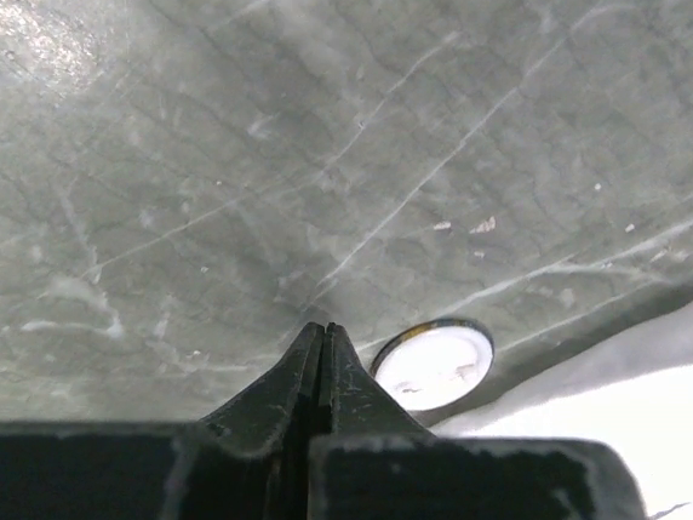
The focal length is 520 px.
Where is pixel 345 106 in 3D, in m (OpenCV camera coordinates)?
(0.000, -0.034, 0.117)

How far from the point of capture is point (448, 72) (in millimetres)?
117

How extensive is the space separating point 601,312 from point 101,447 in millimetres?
181

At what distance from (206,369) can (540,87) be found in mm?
120

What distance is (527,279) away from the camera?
16.3 centimetres

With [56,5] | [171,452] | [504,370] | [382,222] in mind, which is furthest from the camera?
[504,370]

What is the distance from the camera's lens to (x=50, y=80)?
0.101m

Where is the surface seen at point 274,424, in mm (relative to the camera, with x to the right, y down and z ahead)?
(-11, 25, 78)

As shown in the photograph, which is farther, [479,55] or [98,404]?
[98,404]

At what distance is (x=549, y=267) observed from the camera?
0.161 m

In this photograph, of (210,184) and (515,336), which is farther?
(515,336)

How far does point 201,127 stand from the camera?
4.45 inches

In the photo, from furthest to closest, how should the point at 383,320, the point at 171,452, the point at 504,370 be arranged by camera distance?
the point at 504,370 > the point at 383,320 > the point at 171,452

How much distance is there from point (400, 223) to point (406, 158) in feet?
0.062

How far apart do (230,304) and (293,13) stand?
76mm

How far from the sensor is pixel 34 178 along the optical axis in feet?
0.367

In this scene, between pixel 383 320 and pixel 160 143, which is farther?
pixel 383 320

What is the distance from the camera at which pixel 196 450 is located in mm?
34

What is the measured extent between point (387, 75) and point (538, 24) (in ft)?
0.115

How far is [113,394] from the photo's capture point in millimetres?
156

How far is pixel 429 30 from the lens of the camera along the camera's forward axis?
11.1 cm

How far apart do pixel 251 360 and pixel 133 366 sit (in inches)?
1.33

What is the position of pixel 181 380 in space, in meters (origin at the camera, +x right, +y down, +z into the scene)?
(-0.050, 0.036, 0.158)
